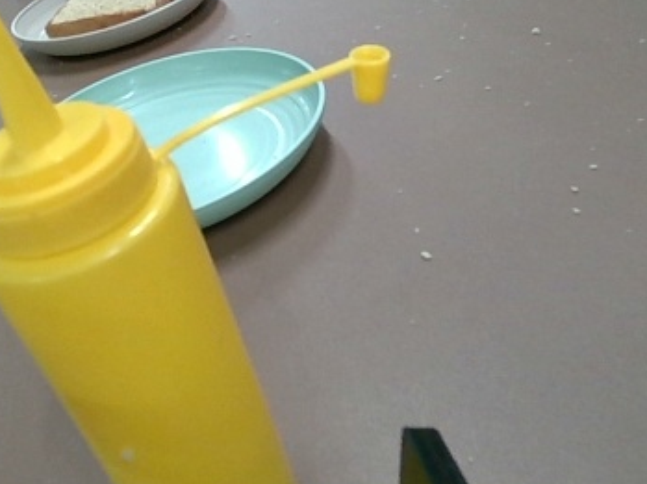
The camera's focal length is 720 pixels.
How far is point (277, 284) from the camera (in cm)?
32.2
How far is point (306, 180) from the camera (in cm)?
38.4
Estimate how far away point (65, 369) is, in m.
0.153
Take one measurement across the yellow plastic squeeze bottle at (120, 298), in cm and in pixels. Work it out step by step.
True size ≈ 4.3 cm
Endpoints: (34, 353), (204, 246)
Size in the image = √((204 - 34)² + (353 - 246)²) = 201 px
